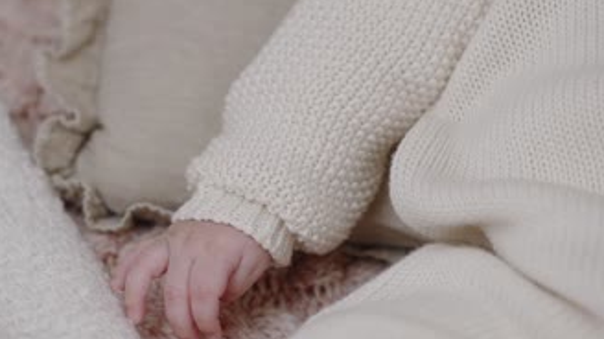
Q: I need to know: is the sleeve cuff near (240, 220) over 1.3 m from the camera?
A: No
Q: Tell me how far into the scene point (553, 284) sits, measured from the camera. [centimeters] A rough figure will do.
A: About 81 cm from the camera.
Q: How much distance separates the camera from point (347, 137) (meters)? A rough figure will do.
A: It's roughly 0.91 m from the lens.
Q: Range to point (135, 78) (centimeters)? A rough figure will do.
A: Close to 100 cm.
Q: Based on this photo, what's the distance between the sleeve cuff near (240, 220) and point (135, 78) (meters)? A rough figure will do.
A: They're about 0.15 m apart.
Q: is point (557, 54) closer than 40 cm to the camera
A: No
